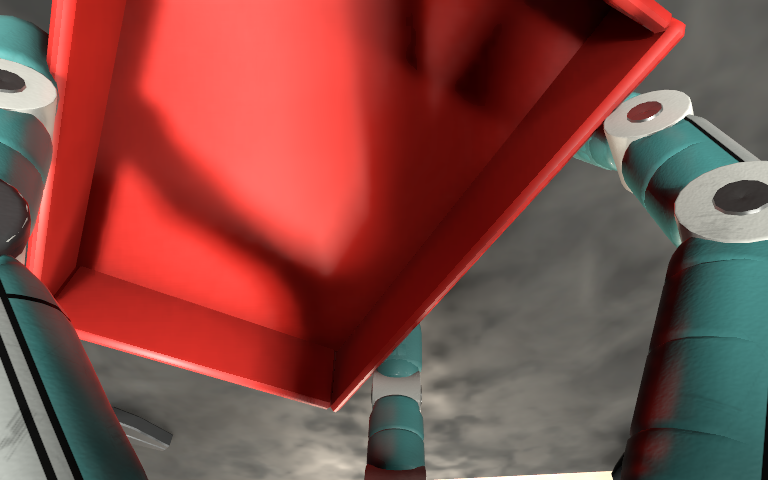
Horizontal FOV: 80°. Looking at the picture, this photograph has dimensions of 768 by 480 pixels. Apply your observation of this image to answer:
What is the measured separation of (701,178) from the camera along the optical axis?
7.5 cm

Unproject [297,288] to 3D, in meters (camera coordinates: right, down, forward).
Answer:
(-0.032, 0.018, 0.171)

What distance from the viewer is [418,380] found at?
0.155 meters

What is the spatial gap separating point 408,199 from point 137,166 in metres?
0.082

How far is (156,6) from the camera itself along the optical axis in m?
0.110

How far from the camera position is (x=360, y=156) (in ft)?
0.446

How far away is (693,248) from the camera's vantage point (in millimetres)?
67

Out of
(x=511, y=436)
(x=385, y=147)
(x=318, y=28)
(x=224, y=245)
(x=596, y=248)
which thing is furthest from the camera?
(x=511, y=436)

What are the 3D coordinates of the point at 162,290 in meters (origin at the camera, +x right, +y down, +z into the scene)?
(-0.082, 0.019, 0.171)

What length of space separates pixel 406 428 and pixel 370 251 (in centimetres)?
5.8

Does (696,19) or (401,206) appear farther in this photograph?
(696,19)

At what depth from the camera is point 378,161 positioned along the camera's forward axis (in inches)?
5.40

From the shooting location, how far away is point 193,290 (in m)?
0.171

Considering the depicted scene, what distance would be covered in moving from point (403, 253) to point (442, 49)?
0.069 metres

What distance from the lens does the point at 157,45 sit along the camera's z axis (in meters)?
0.116

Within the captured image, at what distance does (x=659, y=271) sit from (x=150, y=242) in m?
0.248

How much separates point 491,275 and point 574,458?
237 mm

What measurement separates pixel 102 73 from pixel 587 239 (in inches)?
8.49

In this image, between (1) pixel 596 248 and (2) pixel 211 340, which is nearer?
(2) pixel 211 340

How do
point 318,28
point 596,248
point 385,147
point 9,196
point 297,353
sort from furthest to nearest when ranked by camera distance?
point 596,248
point 297,353
point 385,147
point 318,28
point 9,196

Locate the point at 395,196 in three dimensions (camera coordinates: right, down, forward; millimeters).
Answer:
(4, -14, 145)

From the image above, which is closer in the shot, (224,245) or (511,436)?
(224,245)

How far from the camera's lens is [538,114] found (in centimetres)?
12.2
